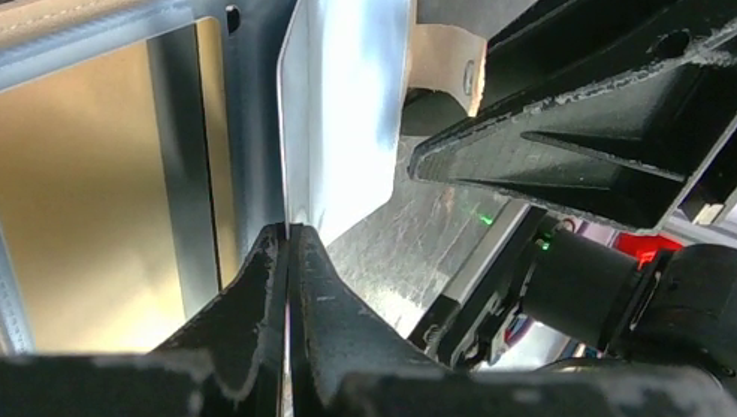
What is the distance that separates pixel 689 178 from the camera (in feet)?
0.669

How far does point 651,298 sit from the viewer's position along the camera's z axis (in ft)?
1.273

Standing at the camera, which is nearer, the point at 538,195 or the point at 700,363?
the point at 538,195

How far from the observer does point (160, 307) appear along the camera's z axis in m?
0.159

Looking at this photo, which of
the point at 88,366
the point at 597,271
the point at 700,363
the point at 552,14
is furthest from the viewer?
the point at 597,271

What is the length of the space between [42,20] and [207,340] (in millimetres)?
64

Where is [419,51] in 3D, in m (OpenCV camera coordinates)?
(0.016, -0.050, 0.207)

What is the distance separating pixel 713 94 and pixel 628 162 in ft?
0.096

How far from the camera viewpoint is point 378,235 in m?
0.257

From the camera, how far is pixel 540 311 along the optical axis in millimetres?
427

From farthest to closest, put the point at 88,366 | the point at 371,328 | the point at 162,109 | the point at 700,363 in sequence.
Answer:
the point at 700,363, the point at 162,109, the point at 371,328, the point at 88,366

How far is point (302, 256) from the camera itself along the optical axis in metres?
0.119

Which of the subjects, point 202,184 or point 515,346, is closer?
point 202,184

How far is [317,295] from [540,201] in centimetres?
13.2

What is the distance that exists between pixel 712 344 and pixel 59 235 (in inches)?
13.08

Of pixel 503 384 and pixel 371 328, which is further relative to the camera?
pixel 371 328

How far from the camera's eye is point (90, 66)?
0.115m

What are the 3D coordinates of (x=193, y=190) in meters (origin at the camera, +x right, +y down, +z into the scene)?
(-0.042, -0.004, 0.153)

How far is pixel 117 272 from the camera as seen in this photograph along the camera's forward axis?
0.142m

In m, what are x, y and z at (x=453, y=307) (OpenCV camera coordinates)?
(0.047, 0.056, 0.384)

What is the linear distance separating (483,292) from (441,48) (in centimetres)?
22.6

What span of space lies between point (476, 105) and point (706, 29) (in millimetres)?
62

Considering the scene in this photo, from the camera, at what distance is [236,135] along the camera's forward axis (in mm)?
157
